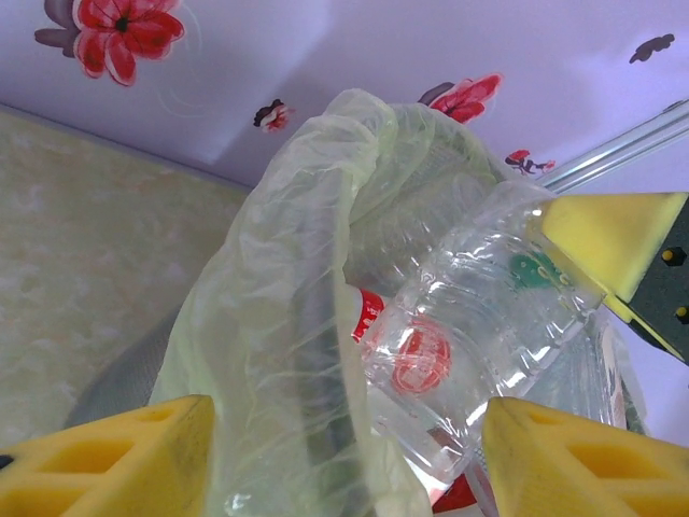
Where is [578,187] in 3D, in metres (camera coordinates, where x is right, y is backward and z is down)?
(0.368, -0.661, -0.110)

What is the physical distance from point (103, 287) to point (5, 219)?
8.1cm

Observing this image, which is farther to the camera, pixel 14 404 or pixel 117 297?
pixel 117 297

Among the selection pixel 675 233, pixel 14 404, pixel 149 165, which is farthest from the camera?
pixel 149 165

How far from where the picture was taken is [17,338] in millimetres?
283

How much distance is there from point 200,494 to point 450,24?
16.28 inches

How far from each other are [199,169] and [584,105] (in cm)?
48.1

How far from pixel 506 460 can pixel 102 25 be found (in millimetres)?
383

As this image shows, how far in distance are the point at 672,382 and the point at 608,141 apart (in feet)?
1.141

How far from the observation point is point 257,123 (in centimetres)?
44.0

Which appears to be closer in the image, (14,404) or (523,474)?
(523,474)

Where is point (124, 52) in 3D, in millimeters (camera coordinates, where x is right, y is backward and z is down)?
(-178, -338, -166)

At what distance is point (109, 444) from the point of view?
2.73 inches

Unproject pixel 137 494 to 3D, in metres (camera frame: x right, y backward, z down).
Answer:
(-0.031, -0.062, 0.035)

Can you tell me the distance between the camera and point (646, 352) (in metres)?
0.573

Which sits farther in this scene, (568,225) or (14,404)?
(14,404)

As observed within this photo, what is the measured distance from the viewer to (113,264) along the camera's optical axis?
35.1 centimetres

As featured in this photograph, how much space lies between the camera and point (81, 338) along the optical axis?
1.021 ft

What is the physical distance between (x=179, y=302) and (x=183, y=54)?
8.37 inches

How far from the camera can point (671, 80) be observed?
0.523 metres

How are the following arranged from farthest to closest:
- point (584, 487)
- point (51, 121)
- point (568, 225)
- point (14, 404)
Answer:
1. point (51, 121)
2. point (14, 404)
3. point (568, 225)
4. point (584, 487)

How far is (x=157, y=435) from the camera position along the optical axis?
7.2 centimetres

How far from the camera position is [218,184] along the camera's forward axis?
473 mm
